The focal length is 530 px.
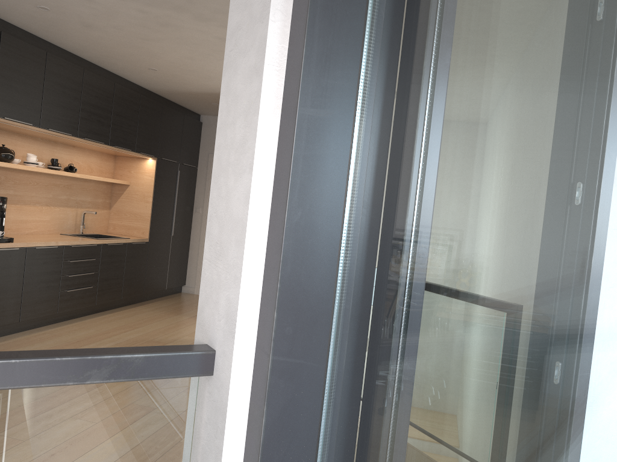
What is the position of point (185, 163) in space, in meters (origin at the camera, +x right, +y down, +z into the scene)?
(-1.76, -0.97, 7.65)

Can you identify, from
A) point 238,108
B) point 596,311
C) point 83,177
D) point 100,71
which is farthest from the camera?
point 83,177

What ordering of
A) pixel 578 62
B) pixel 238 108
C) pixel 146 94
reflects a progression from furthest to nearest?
pixel 146 94
pixel 238 108
pixel 578 62

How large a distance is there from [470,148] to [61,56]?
5.27 m

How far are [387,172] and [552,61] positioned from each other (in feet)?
1.05

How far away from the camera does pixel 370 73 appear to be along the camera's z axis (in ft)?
3.15

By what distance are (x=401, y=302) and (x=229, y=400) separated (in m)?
0.37

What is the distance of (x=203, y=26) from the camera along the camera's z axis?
400 cm

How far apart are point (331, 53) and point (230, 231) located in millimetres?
374

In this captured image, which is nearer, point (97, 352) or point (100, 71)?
point (97, 352)

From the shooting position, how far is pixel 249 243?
3.16 ft

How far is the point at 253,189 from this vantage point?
958 millimetres

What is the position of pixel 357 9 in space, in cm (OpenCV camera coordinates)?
(9, -40, 97)

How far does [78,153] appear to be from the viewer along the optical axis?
629cm

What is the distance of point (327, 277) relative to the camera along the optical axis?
99 cm

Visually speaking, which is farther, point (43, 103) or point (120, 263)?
point (120, 263)

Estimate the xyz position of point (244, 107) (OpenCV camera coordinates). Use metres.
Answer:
(-0.12, -0.23, 1.01)

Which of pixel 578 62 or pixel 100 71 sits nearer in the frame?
pixel 578 62

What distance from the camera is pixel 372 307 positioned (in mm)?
905

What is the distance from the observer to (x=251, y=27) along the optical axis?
1010 millimetres

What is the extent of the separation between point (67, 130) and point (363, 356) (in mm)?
5074

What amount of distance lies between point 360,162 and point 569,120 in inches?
15.7

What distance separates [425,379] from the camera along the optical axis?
0.79 metres
